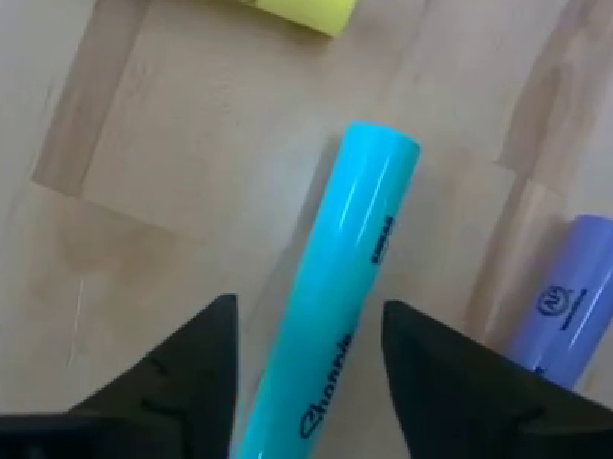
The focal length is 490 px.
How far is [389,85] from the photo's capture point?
12.5 centimetres

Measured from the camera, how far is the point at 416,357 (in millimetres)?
86

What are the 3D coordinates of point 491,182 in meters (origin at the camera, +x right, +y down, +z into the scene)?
(0.048, -0.012, 0.132)

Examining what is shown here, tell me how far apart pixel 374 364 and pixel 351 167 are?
0.176 feet

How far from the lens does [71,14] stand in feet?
0.355

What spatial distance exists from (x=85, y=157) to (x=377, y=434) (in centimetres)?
10.2

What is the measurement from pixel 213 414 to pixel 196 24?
3.44 inches

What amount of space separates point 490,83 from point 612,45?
0.121 ft

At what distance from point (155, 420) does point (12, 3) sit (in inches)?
4.00

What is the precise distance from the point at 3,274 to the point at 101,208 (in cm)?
2.7

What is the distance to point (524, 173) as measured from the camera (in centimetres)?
13.4

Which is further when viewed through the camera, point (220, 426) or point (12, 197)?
point (12, 197)

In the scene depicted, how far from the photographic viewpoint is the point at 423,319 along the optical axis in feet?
0.309

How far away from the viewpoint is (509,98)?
0.132m

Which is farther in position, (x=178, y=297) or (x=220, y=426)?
(x=178, y=297)

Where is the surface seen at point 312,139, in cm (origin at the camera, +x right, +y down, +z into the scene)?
(0.1, -2.2, 12.2)

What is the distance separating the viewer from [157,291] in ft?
0.381

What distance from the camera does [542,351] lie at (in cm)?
12.3

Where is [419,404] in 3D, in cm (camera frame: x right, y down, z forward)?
(1.9, 3.0, 8.6)

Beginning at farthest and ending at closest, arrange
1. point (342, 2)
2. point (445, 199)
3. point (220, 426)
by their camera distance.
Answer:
point (445, 199) → point (342, 2) → point (220, 426)

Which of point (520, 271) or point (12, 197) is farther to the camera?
point (520, 271)

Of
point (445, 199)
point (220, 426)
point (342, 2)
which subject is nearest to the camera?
point (220, 426)

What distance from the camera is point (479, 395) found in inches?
2.65
